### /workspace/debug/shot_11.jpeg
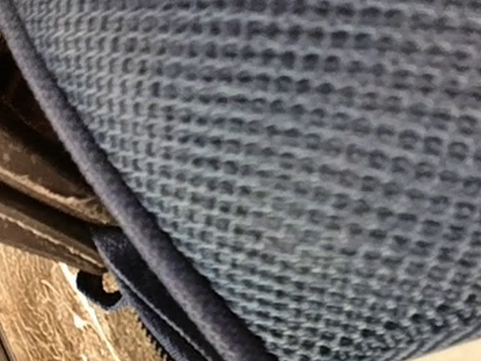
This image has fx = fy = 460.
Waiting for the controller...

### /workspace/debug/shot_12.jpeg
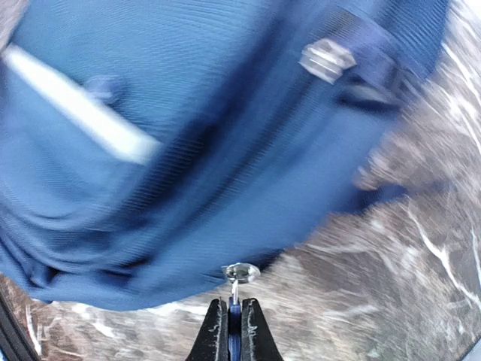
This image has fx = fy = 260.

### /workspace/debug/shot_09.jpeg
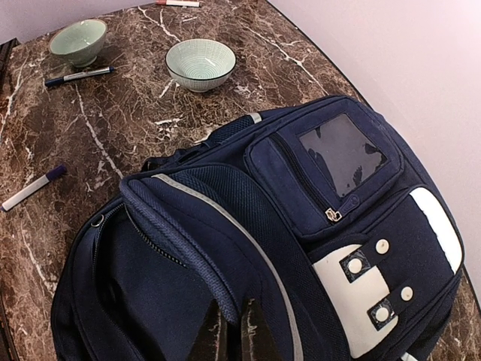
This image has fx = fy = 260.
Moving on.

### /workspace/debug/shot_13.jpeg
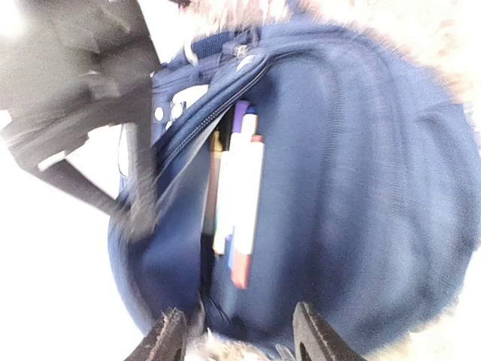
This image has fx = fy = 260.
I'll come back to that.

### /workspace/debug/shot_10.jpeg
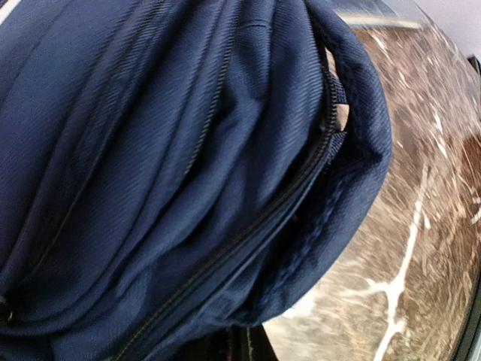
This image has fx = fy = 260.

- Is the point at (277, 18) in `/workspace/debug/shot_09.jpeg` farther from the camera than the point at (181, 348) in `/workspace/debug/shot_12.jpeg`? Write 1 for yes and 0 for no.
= 1
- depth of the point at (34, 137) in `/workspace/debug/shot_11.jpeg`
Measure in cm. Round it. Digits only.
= 9
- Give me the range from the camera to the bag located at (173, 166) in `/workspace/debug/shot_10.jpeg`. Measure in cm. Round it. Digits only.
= 8
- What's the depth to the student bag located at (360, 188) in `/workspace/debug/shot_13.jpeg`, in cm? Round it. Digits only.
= 14
